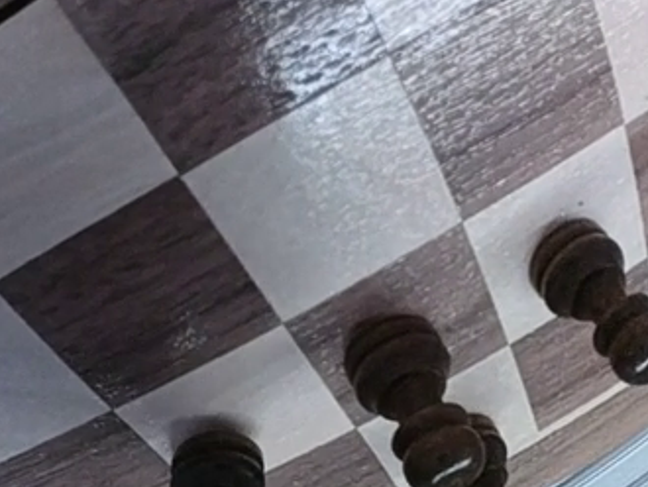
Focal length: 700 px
Would you say the spot at (140, 372) is behind the spot at (603, 383), depth-wise, from the camera's view?
No.
Depth comparison between the spot at (592, 482) and the spot at (93, 354): which is farther?
The spot at (592, 482).
The spot at (542, 140) — depth?
~98 mm.
What's the camera's distance to the spot at (385, 136)?
~91 mm.
From this vantage point, how far off is the spot at (218, 124)?
~84 mm.
